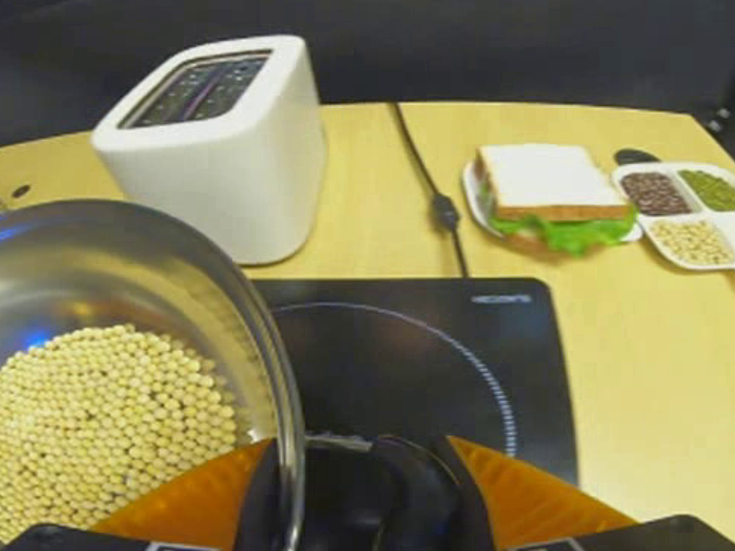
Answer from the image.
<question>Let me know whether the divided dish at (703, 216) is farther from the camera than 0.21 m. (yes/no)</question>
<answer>yes</answer>
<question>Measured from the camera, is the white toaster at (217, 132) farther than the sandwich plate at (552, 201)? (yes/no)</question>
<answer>no</answer>
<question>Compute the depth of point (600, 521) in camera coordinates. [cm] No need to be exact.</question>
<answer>Maybe 8 cm.</answer>
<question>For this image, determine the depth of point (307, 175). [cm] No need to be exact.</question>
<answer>Somewhere near 34 cm.</answer>
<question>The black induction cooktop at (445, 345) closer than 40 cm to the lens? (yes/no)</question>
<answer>yes</answer>
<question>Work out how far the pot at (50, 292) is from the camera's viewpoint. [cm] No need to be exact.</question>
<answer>The camera is 20 cm from the pot at (50, 292).</answer>
